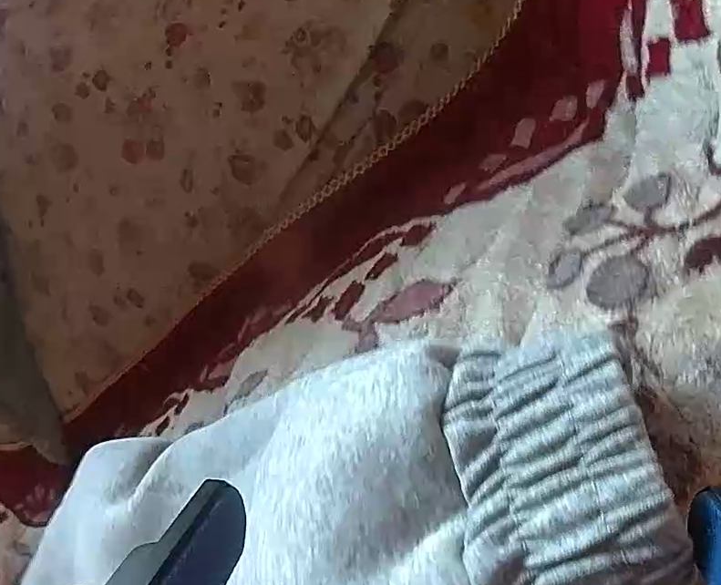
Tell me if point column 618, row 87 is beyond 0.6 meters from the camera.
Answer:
no
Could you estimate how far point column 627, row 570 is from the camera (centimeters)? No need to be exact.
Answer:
about 10 centimeters
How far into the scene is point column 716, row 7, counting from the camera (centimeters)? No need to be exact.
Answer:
about 18 centimeters
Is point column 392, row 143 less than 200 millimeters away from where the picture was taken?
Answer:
no
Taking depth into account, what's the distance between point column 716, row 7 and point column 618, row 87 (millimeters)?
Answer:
about 91 millimeters
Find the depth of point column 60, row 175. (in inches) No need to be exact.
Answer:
about 21 inches
